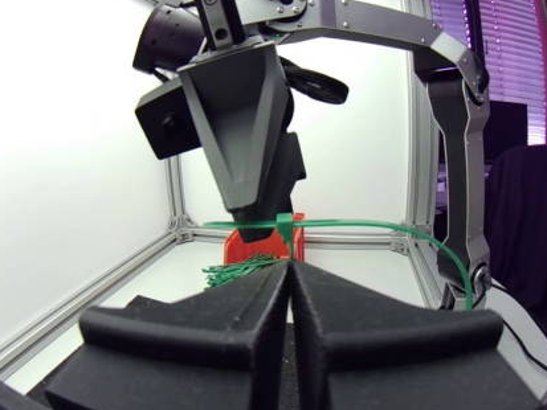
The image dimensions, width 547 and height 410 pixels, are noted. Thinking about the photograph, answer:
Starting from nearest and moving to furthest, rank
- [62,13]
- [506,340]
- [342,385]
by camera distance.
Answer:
[342,385] → [506,340] → [62,13]

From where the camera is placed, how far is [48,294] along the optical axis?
1.538 ft

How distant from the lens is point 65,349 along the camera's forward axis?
404 mm

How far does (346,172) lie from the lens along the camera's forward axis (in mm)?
794

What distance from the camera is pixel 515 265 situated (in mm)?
796

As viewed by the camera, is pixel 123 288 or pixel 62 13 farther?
pixel 123 288

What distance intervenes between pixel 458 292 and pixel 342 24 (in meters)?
0.41

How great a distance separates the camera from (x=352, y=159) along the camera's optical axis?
0.78m

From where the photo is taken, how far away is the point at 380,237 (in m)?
0.78

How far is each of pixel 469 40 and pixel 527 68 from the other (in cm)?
64.9

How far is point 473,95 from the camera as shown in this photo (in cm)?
28.9

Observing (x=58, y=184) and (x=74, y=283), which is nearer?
(x=58, y=184)

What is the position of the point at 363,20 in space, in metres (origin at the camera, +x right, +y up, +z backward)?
(0.087, 0.180, -0.244)

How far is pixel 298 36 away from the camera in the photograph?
22.2cm

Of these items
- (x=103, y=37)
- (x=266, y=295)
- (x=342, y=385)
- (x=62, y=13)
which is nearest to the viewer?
(x=342, y=385)

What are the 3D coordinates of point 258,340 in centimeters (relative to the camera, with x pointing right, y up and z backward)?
(-0.2, -2.1, -4.3)

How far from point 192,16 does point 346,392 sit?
0.24 meters

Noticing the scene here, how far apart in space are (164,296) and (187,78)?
22.98 inches

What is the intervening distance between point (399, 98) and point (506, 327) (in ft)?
1.99

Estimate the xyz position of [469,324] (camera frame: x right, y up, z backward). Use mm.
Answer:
(31, -20, -38)

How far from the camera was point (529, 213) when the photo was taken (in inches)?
29.71

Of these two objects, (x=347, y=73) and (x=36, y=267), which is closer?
(x=36, y=267)

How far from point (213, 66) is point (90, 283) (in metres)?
0.64
